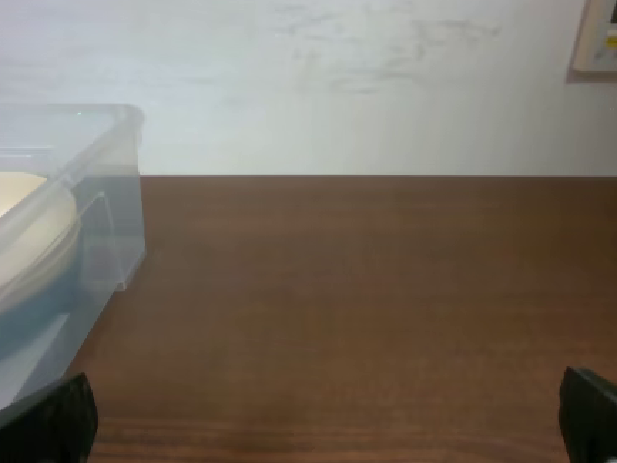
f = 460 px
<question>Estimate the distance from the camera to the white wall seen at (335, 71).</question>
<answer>55.6 centimetres</answer>
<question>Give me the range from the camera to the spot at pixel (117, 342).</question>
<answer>35.1 centimetres</answer>
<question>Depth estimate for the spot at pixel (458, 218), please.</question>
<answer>51.9 centimetres</answer>
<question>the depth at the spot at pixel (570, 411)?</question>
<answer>8.6 centimetres</answer>
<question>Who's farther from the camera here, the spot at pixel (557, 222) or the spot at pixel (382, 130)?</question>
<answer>the spot at pixel (382, 130)</answer>
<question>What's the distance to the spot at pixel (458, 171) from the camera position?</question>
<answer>61.9 centimetres</answer>
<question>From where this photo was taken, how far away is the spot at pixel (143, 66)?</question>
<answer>55.3 centimetres</answer>
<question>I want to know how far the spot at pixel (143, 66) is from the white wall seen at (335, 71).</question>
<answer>23.1 centimetres</answer>
